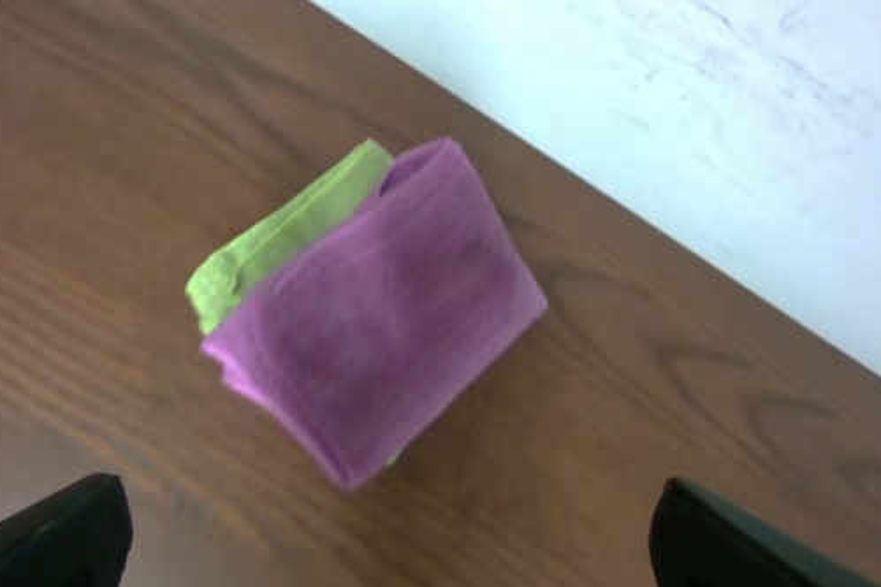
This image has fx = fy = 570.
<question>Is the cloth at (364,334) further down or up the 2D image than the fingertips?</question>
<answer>up</answer>
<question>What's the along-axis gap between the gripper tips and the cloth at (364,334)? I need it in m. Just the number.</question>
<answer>0.173</answer>
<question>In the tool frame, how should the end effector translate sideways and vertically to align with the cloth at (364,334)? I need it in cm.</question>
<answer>left: 1.0, down: 6.5</answer>
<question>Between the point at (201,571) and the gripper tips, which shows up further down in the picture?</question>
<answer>the point at (201,571)</answer>
